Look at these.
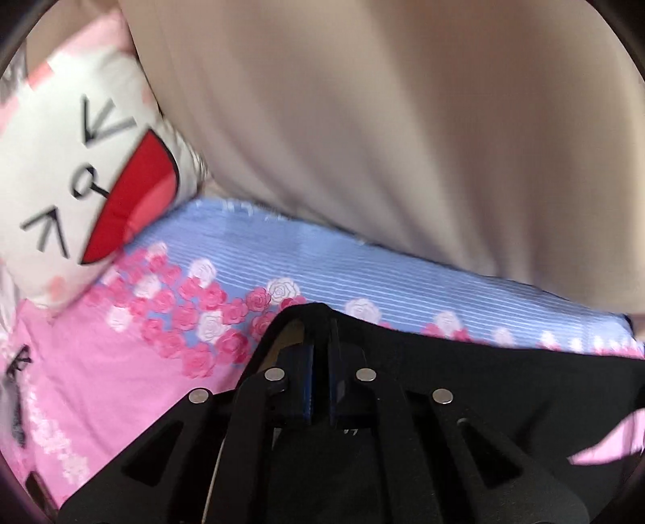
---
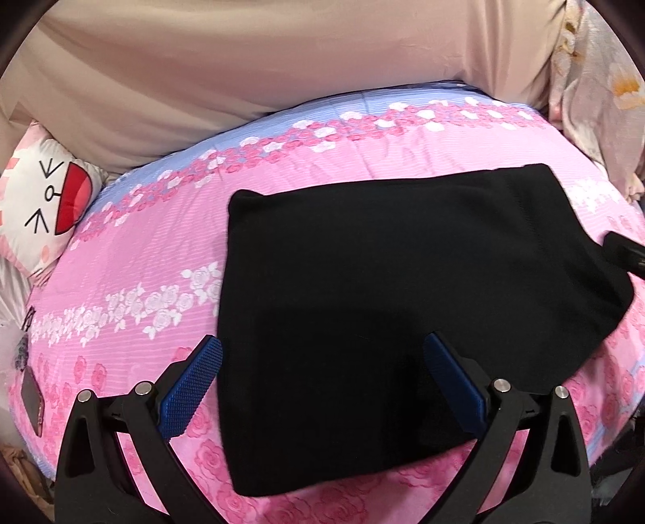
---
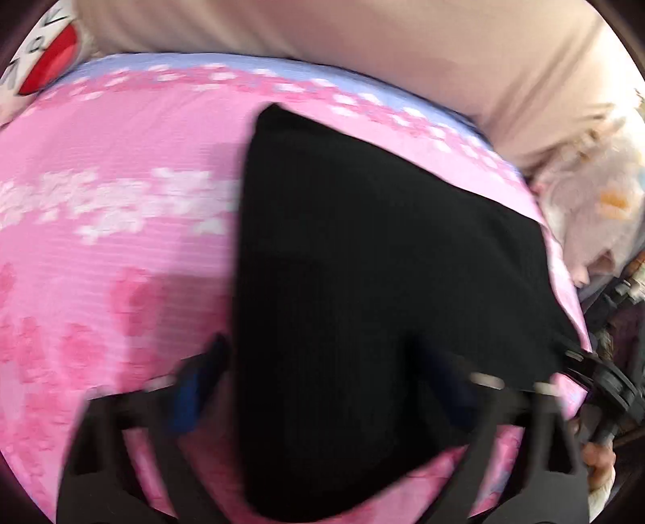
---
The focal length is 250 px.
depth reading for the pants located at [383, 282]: 4.9 inches
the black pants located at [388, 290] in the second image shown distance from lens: 5.1 inches
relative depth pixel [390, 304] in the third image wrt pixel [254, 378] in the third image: 1.1 inches
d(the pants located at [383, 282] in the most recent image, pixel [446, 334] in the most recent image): 1.8 inches
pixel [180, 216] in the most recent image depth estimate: 5.6 inches
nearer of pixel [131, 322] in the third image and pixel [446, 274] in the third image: pixel [131, 322] in the third image
